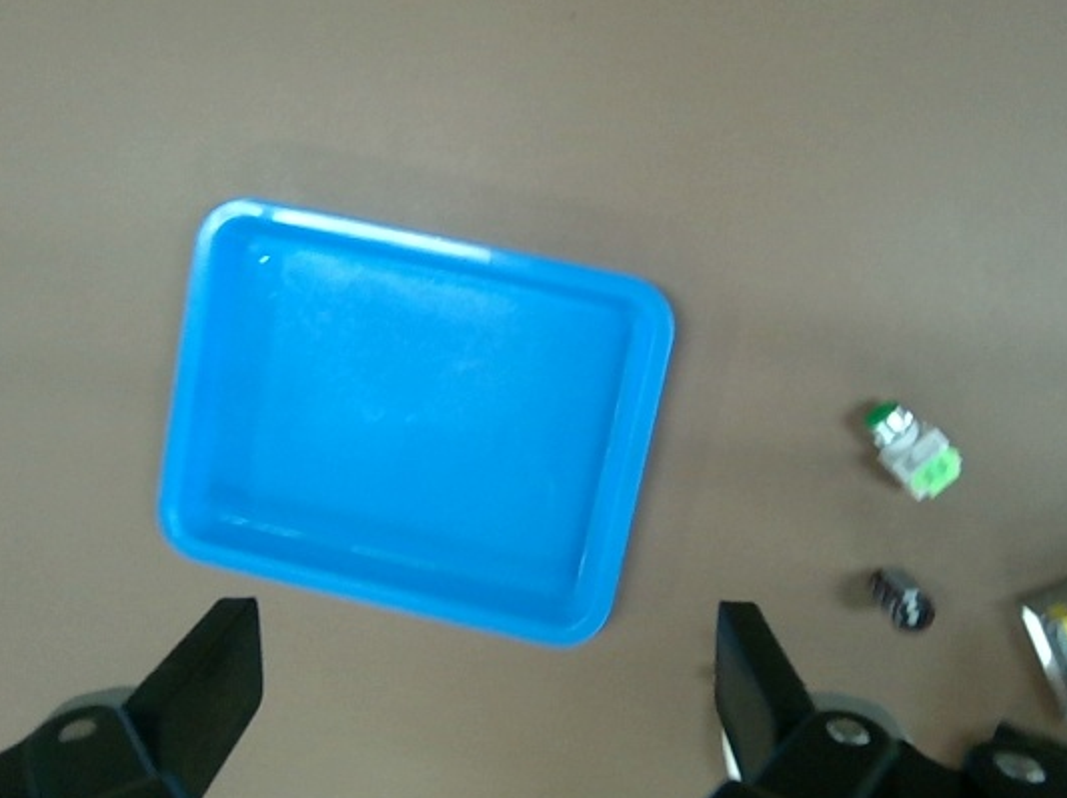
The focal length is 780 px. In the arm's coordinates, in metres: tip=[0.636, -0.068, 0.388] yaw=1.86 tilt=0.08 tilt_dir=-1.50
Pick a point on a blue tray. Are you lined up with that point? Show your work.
Blue tray: at (413, 415)
Going straight down, the gripper lands at: (564, 400)
Error right in the image ≈ -0.109 m
Error up in the image ≈ -0.010 m
Image right, in the arm's axes = (cos(yaw), sin(yaw)) = (cos(1.86), sin(1.86)) = (-0.285, 0.958)
Image up, in the arm's axes = (-sin(yaw), cos(yaw)) = (-0.958, -0.285)
Move = error right * image right + error up * image up = -0.109 * (-0.285, 0.958) + (-0.010) * (-0.958, -0.285) = (0.041, -0.102) m
New position = tip + move = (0.636, -0.068) + (0.041, -0.102) = (0.677, -0.170) m
Length of the move = sqrt(0.041^2 + (-0.102)^2) = 0.110 m
Lined up (within 0.02 m)? 0.110 >= 0.02, so no
